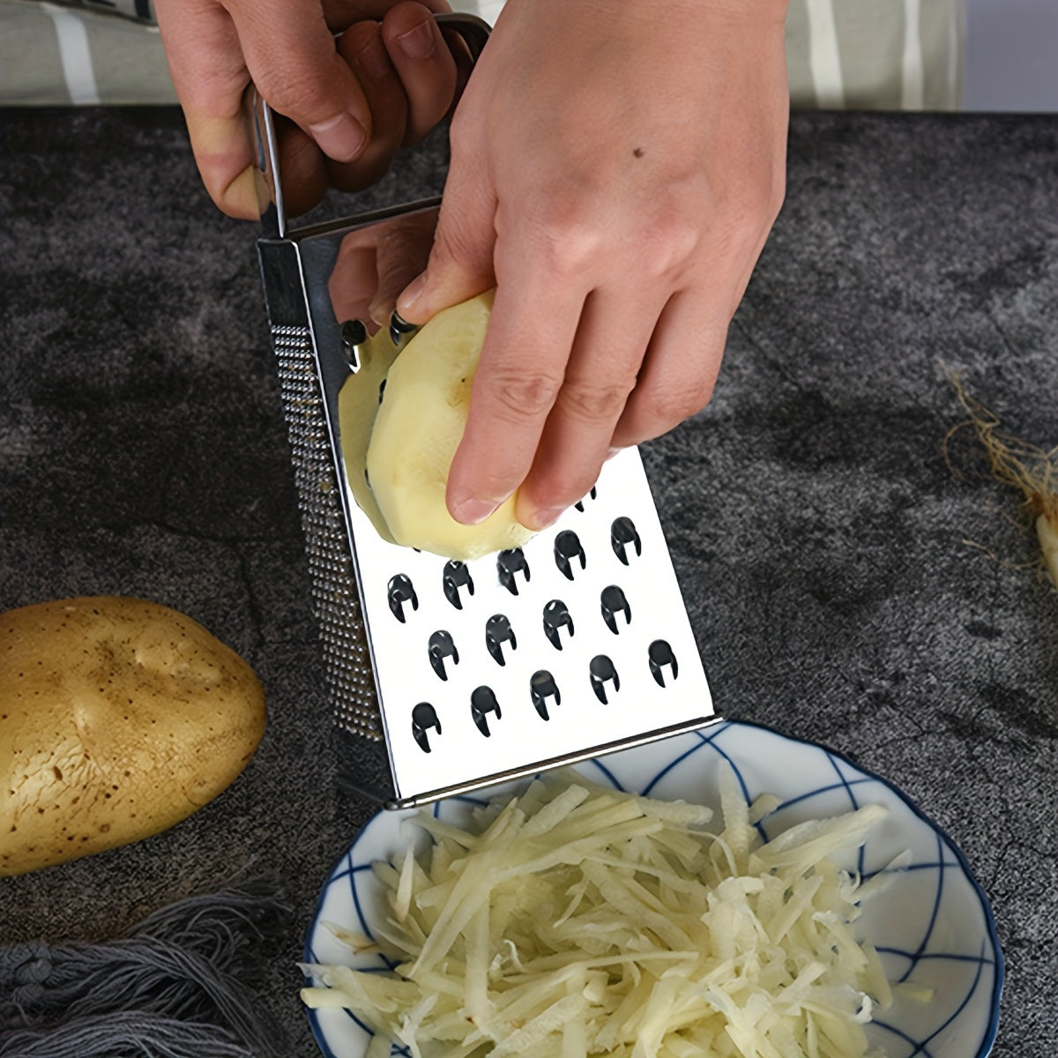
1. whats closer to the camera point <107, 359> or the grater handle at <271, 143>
That would be the grater handle at <271, 143>.
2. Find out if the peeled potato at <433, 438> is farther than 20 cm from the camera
yes
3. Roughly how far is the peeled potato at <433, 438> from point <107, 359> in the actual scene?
Roughly 27.7 cm in a straight line.
